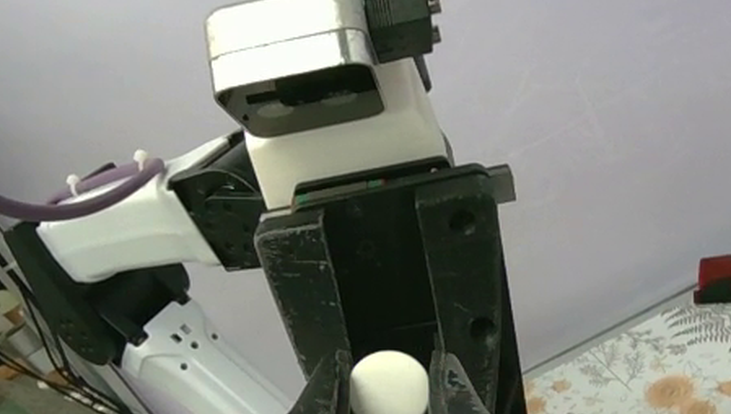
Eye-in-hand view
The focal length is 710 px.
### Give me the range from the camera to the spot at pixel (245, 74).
That's 181 millimetres.

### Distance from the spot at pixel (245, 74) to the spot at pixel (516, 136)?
Around 639 millimetres, point to point.

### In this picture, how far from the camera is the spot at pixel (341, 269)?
219 millimetres, roughly.

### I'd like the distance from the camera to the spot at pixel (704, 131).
Roughly 805 millimetres from the viewpoint.

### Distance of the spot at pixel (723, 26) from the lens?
772 millimetres.

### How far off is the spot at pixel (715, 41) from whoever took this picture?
That's 776 millimetres.

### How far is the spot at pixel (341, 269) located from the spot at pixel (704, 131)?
Around 716 millimetres, point to point.

